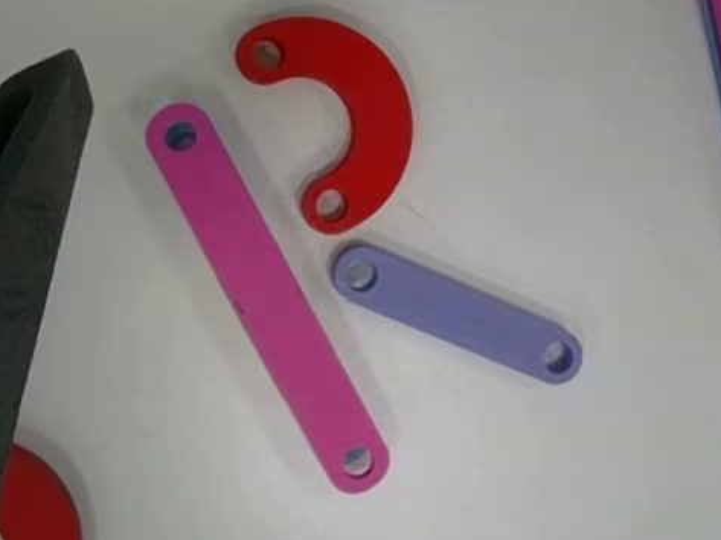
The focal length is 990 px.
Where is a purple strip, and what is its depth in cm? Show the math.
Pixel: (453, 311)
Opposite edges: (331, 259), (580, 364)
Size in pixels = √((580 - 331)² + (364 - 259)²) = 270 px
True size ≈ 9.0 cm
Distance = focal length × true size / size in pixels = 990 × 9.0 / 270 = 33.0 cm
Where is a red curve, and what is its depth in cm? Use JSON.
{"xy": [381, 118], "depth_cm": 30.7}
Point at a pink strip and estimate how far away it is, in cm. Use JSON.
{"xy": [265, 298], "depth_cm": 29.5}
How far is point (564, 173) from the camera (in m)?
0.326
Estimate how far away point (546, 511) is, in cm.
32.3
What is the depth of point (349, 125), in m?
0.310
